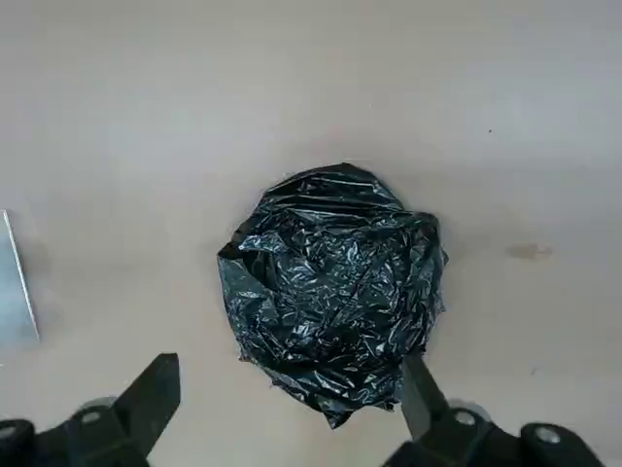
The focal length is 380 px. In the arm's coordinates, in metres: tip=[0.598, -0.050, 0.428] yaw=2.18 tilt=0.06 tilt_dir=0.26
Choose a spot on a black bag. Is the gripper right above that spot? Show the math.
Black bag: pixel (331, 271)
Where the gripper would land: (317, 223)
Error right in the picture ≈ 0.021 m
Error up in the picture ≈ -0.077 m
Picture right, in the arm's axes = (cos(yaw), sin(yaw)) = (cos(2.18), sin(2.18)) = (-0.572, 0.820)
Picture up, in the arm's axes = (-sin(yaw), cos(yaw)) = (-0.820, -0.572)
Move = error right × picture right + error up × picture up = 0.021 × (-0.572, 0.820) + (-0.077) × (-0.820, -0.572) = (0.051, 0.061) m
Goal = tip + move = (0.598, -0.050) + (0.051, 0.061) = (0.649, 0.011) m
Length of the move = √(0.051² + 0.061²) = 0.080 m
Lined up (within 0.02 m)? 0.080 ≥ 0.02, so no
